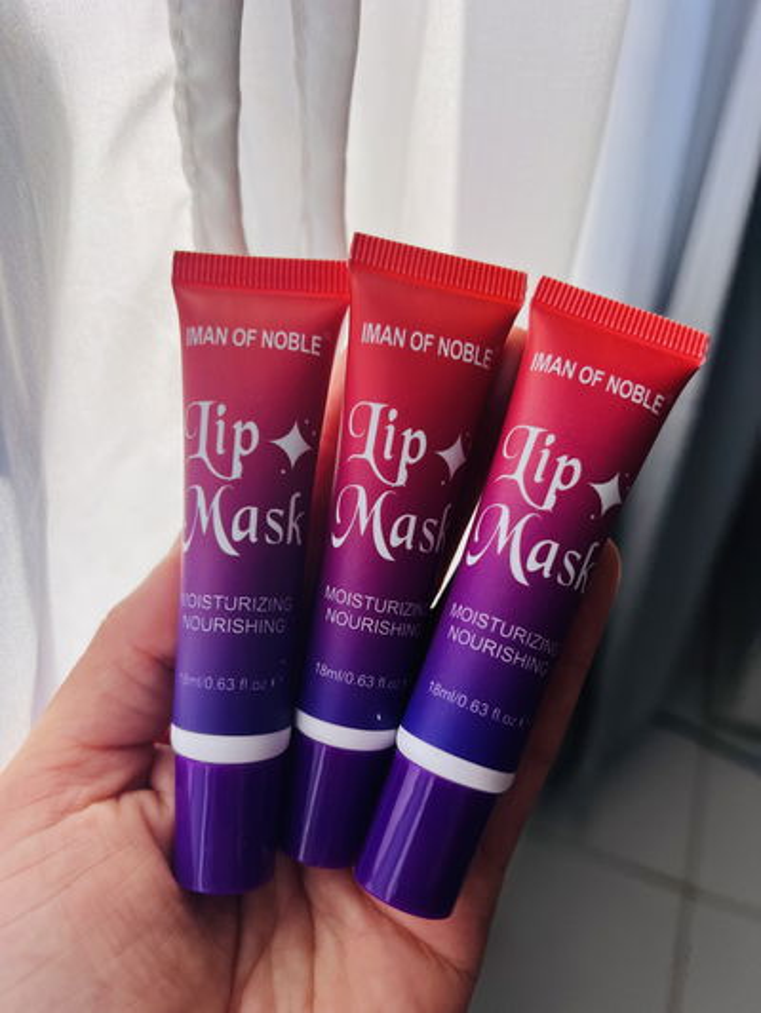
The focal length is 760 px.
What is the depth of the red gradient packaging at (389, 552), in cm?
13.4
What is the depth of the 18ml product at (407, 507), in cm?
13.4
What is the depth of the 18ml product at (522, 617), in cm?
13.0
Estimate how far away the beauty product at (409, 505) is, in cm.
13.4
